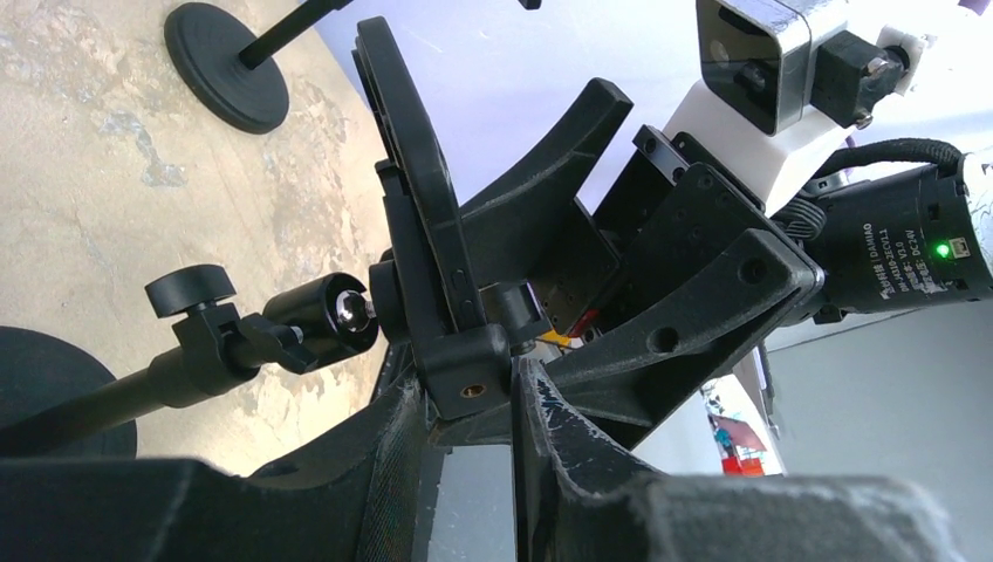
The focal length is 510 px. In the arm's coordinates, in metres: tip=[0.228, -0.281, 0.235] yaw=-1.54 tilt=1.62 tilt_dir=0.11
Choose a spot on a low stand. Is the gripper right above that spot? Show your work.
Low stand: at (221, 57)
Where the gripper would land: (47, 530)
Gap right in the picture ≈ -0.095 m, ignoring height (the point only appears right of the landing spot because of the viewpoint)
Gap up in the picture ≈ 0.341 m
Picture right, in the arm's axes = (cos(yaw), sin(yaw)) = (cos(-1.54), sin(-1.54)) = (0.031, -1.000)
Picture up, in the arm's axes = (-sin(yaw), cos(yaw)) = (1.000, 0.031)
Move = gap right × picture right + gap up × picture up = -0.095 × (0.031, -1.000) + 0.341 × (1.000, 0.031) = (0.338, 0.106) m
New position = tip + move = (0.228, -0.281) + (0.338, 0.106) = (0.566, -0.175) m
Distance to move = √(0.338² + 0.106²) = 0.354 m
Lined up (within 0.02 m)? 0.354 ≥ 0.02, so no
